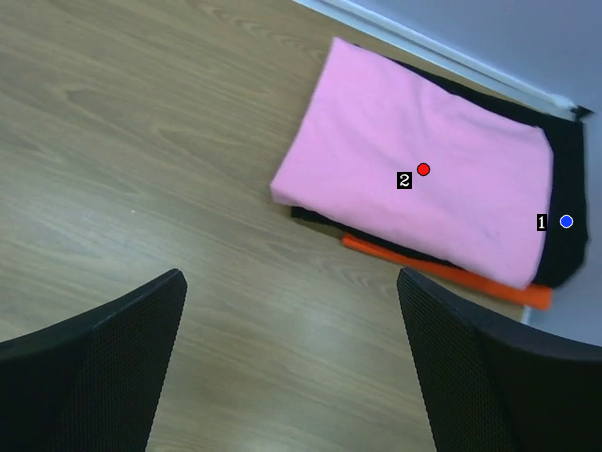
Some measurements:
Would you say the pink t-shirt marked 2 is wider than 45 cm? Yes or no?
no
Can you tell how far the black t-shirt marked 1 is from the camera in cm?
37.1
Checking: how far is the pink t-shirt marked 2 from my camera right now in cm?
35.5
